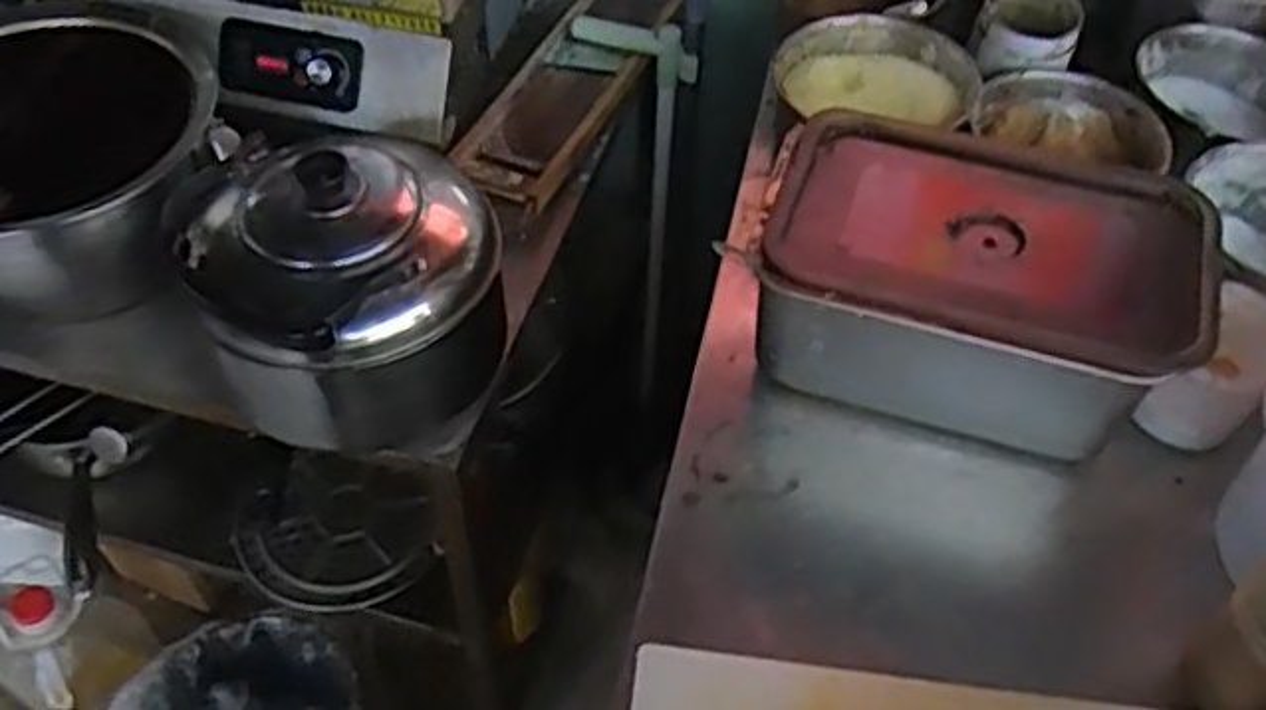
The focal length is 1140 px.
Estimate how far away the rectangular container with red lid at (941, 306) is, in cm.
78.5
